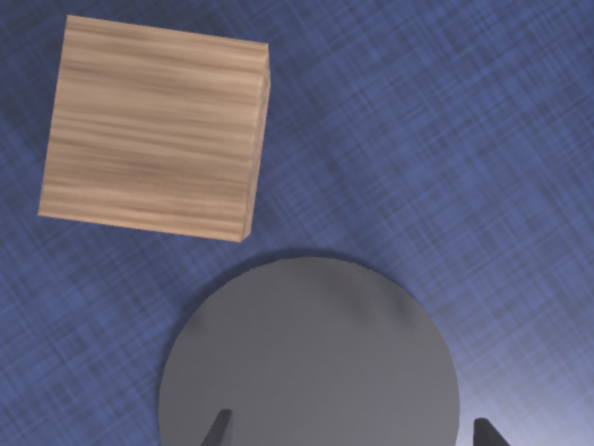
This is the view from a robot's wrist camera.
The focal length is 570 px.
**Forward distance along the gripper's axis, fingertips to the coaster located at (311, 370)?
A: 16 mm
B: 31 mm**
B

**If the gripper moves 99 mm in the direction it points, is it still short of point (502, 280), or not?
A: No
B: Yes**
A

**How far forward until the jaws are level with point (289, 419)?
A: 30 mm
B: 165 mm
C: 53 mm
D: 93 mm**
A

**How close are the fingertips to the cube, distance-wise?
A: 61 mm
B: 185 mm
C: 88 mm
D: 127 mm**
C

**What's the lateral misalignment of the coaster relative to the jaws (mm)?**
Left 10 mm

